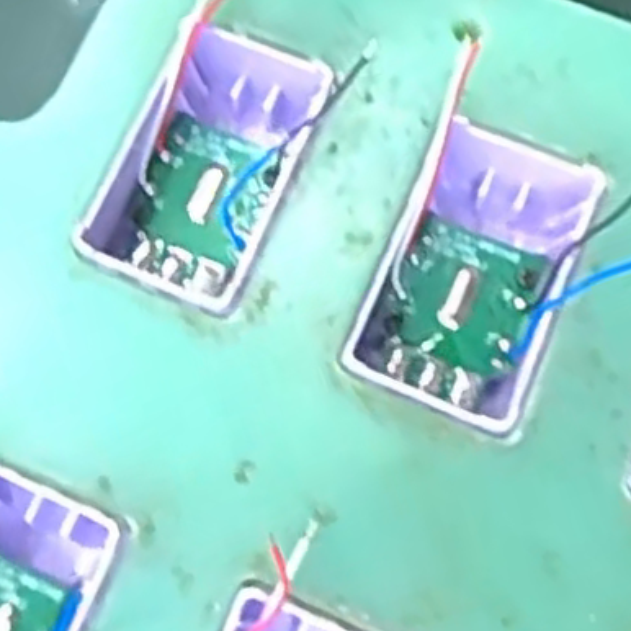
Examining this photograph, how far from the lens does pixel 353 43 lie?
0.124m

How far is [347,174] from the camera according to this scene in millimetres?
120

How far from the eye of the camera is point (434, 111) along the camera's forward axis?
122 mm

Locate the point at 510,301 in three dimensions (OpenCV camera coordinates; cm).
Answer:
(2.2, -0.2, 12.5)

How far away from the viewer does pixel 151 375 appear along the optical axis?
0.115m

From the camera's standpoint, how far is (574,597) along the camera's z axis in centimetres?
11.1

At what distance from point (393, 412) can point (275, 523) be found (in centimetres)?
1.7

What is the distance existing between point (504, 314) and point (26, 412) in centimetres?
5.4

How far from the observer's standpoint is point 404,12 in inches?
4.94

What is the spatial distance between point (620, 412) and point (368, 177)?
1.45 inches

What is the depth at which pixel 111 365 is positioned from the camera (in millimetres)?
115

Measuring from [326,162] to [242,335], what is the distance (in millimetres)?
22

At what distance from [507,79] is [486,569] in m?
0.054

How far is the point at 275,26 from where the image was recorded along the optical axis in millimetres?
125

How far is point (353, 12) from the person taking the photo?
126 millimetres

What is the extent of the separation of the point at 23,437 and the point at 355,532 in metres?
0.036

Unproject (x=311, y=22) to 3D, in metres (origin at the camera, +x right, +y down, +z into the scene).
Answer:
(0.000, -0.035, 0.125)

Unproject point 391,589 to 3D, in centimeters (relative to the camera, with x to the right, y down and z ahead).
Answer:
(0.8, 2.7, 11.0)
